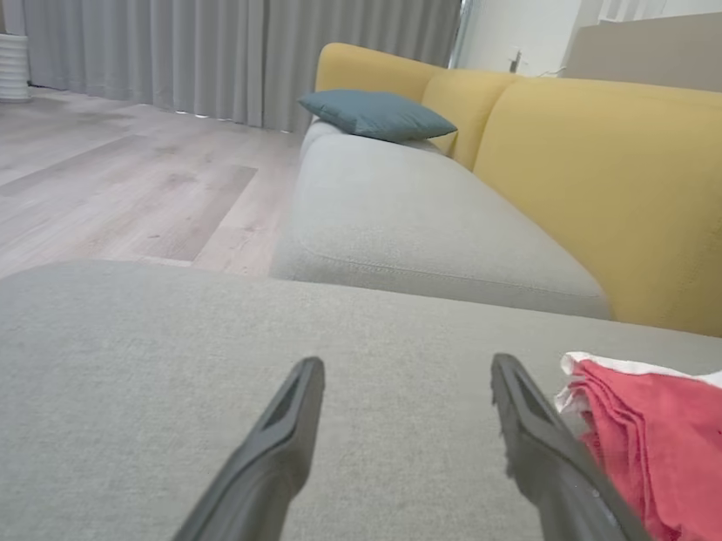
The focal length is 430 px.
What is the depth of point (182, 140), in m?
2.416
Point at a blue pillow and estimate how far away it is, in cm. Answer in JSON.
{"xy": [374, 114], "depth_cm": 154.9}
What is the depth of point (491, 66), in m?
2.434
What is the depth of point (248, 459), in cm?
7.3
